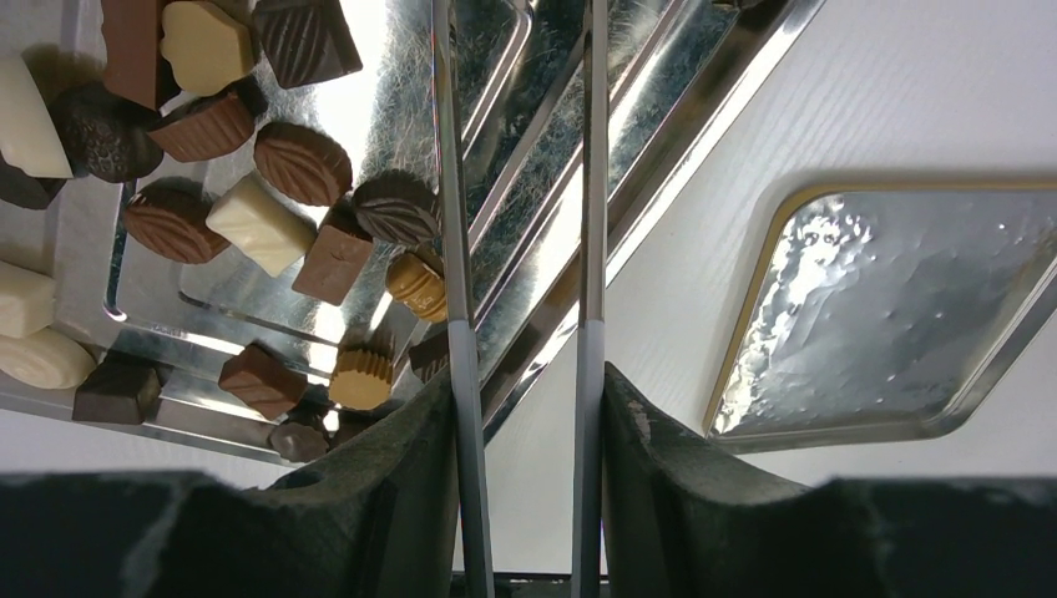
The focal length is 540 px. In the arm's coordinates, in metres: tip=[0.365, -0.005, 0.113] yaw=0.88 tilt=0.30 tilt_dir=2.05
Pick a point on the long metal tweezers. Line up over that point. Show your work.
Long metal tweezers: at (468, 451)
Where the gripper would land: (503, 212)
Error right in the picture ~ -0.018 m
Error up in the picture ~ 0.006 m (measured parallel to the ground, though from here the point appears below the landing spot)
Picture right, in the arm's axes = (cos(yaw), sin(yaw)) = (cos(0.88), sin(0.88)) = (0.637, 0.771)
Picture up, in the arm's axes = (-sin(yaw), cos(yaw)) = (-0.771, 0.637)
Move = error right * picture right + error up * picture up = -0.018 * (0.637, 0.771) + 0.006 * (-0.771, 0.637) = (-0.016, -0.010) m
New position = tip + move = (0.365, -0.005) + (-0.016, -0.010) = (0.349, -0.015) m
Length of the move = sqrt((-0.016)**2 + (-0.010)**2) = 0.019 m
Lined up before the move (within 0.02 m)? 0.019 < 0.02, so yes
